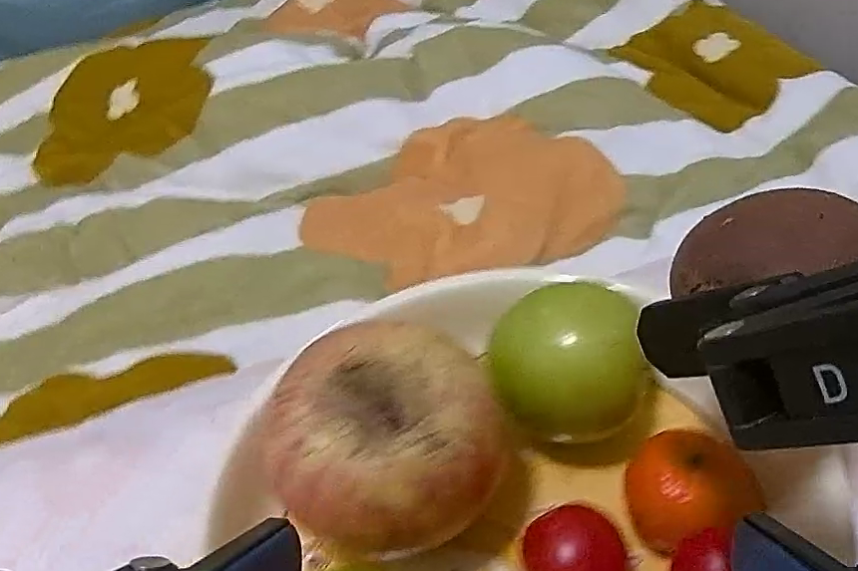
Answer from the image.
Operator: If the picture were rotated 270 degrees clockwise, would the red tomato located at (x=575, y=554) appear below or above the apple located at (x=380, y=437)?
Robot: above
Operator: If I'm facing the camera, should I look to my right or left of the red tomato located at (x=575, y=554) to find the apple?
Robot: right
